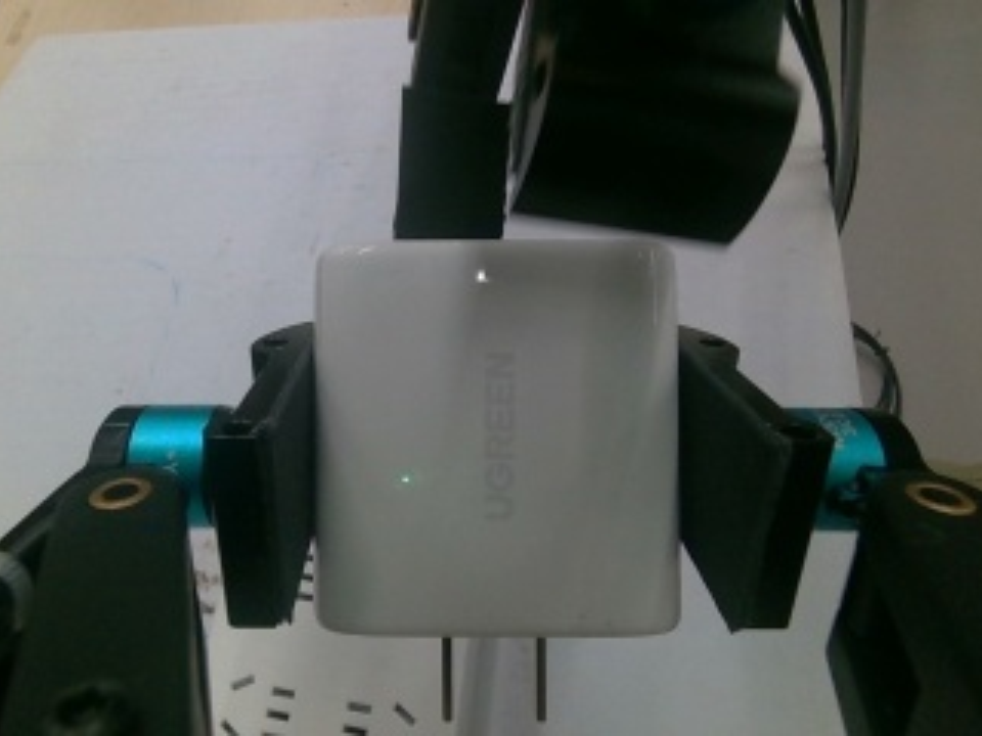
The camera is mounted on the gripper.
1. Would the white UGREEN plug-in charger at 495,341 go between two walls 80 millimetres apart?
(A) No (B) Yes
(B)
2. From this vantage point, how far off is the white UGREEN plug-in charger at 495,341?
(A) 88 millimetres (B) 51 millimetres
(A)
